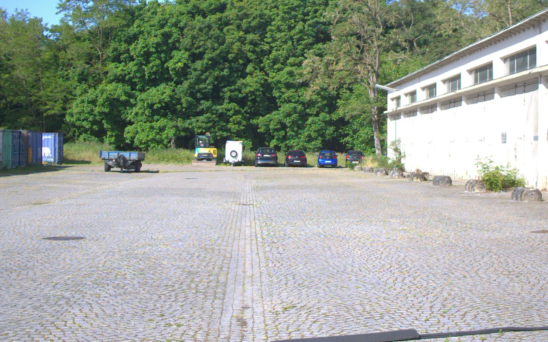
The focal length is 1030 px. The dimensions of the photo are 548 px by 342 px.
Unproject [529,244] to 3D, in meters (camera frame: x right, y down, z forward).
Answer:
(3.87, 1.10, 15.58)

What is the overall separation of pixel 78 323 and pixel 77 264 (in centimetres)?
454

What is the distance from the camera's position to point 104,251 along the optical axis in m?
14.7

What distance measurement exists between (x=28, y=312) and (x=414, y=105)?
55.0 meters

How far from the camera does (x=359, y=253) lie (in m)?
14.8

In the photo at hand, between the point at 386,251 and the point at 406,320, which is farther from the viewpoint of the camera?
the point at 386,251

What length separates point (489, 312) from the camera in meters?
9.29

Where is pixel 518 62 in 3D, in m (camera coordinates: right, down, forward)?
(9.20, -4.06, 38.71)

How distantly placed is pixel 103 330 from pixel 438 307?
3.24 meters

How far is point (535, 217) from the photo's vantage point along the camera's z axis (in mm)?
21634

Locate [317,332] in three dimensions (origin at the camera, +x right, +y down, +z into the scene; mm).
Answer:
(366, 1355, 8652)

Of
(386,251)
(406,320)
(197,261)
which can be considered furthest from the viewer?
(386,251)

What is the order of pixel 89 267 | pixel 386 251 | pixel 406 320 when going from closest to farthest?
pixel 406 320 → pixel 89 267 → pixel 386 251

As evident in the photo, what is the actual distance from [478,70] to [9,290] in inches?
1437

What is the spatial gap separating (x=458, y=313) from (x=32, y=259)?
21.1 ft

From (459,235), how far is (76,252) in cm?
656

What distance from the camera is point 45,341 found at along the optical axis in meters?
7.99

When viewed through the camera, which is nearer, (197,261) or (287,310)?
(287,310)

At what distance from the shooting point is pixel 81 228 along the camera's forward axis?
19.0m

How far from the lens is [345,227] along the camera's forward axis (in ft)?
64.6

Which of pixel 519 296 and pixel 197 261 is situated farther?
pixel 197 261

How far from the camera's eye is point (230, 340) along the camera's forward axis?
838 centimetres

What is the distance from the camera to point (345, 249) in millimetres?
15417
